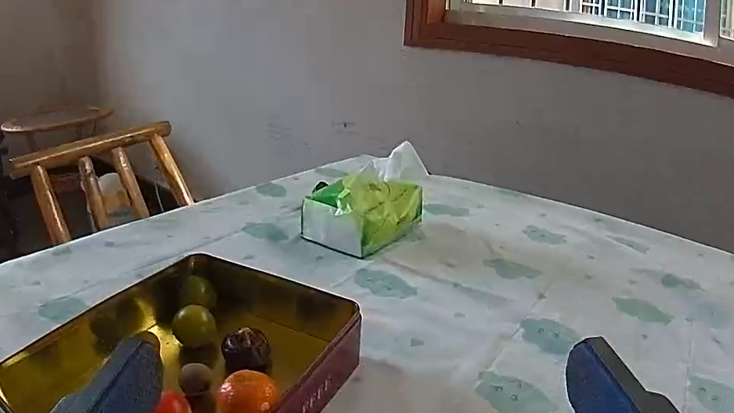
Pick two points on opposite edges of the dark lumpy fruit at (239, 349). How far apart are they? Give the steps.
Physical size ≈ 3.8 cm
Endpoints: (221, 350), (271, 348)
Size in pixels = √((271 - 221)² + (350 - 348)²) = 50 px
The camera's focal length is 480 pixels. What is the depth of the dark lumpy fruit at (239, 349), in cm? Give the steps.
Distance from the camera = focal length × physical size / size in pixels = 480 × 3.8 / 50 = 36.5 cm
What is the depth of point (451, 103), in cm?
118.9
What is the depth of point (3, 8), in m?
1.961
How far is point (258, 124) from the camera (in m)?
1.644
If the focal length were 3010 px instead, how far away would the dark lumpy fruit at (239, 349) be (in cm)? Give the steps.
Distance from the camera = focal length × physical size / size in pixels = 3010 × 3.8 / 50 = 228.8 cm
